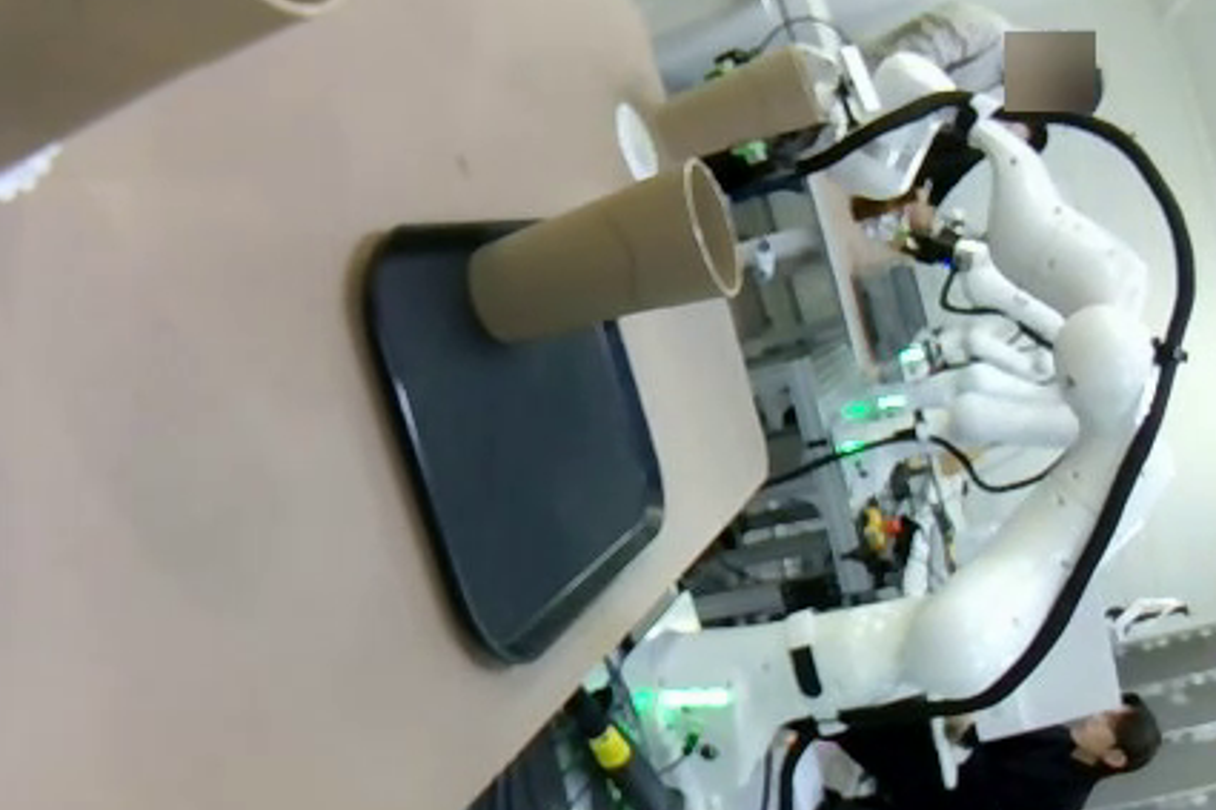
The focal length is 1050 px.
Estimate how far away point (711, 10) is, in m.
3.892
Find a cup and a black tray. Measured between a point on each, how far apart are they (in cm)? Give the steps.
Cup: pixel (650, 244), depth ~ 59.4 cm
Black tray: pixel (525, 439), depth ~ 68.5 cm
Offset in the image plane ~ 13.5 cm
Depth offset = 68.5 - 59.4 = 9.1 cm
Total distance = sqrt(offset in the image plane**2 + depth offset**2) = sqrt(13.5**2 + 9.1**2) = 16.3 cm
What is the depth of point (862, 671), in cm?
106.5
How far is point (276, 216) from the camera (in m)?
0.489
